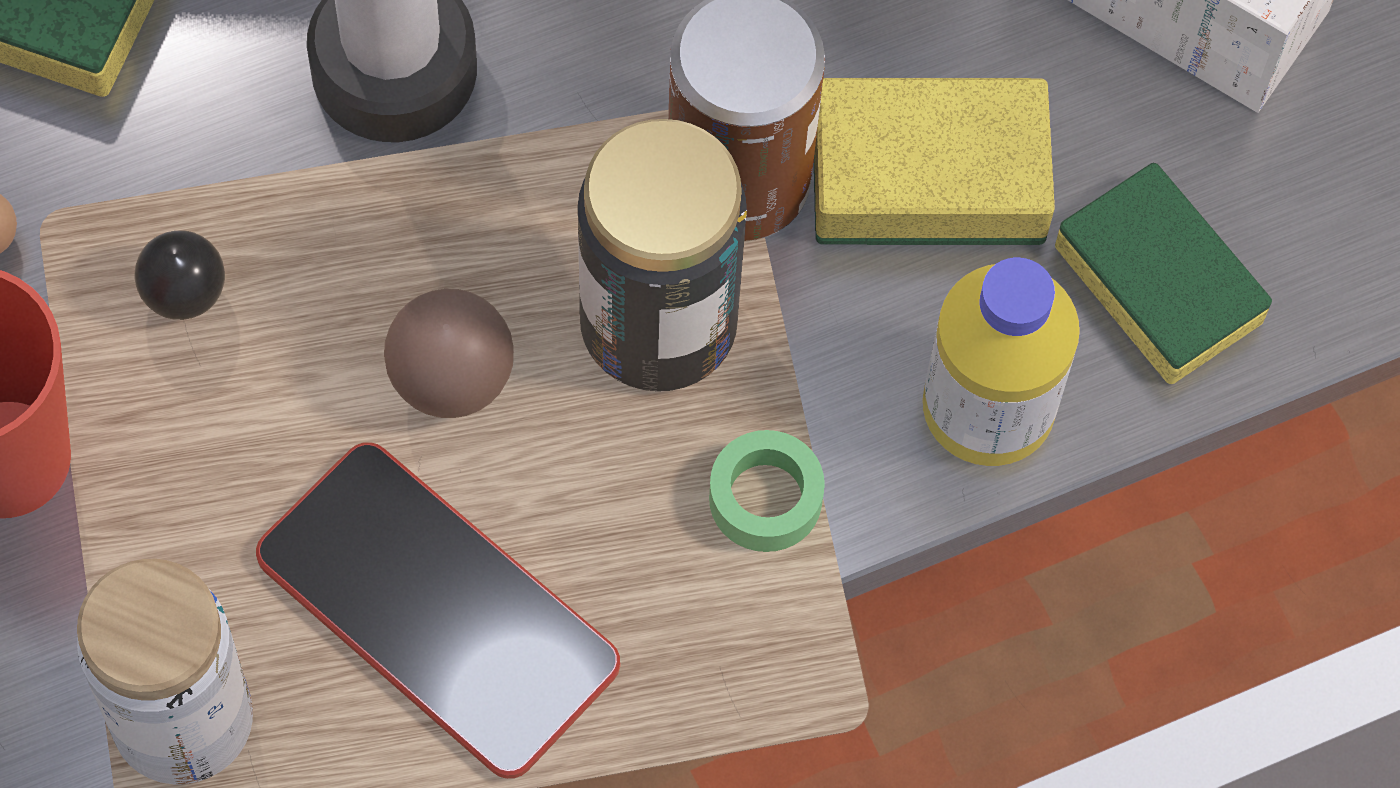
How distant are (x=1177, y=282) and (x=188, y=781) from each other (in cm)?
48.6

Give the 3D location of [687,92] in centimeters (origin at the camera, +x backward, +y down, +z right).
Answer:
(-147.4, -12.8, -0.5)

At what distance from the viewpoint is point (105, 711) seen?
140.4 centimetres

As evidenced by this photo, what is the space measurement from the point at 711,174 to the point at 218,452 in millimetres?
264

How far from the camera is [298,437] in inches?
60.51

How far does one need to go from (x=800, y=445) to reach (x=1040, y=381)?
11.8 centimetres

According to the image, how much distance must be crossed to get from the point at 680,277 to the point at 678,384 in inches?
4.31

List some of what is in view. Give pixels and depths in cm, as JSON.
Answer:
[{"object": "jar", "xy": [164, 671], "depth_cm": 136.1}]

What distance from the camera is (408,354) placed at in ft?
4.921

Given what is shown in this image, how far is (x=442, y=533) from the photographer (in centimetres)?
151.2

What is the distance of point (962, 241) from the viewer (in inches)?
62.11

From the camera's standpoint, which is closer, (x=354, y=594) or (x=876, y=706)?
(x=354, y=594)

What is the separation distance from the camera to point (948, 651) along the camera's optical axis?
245.6 centimetres

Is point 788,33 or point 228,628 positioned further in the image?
point 788,33

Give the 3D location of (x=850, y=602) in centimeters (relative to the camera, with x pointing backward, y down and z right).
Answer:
(-246.8, 14.8, 10.7)

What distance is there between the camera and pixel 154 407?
1541mm

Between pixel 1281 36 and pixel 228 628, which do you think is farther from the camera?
pixel 1281 36

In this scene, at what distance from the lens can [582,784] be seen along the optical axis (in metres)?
2.411
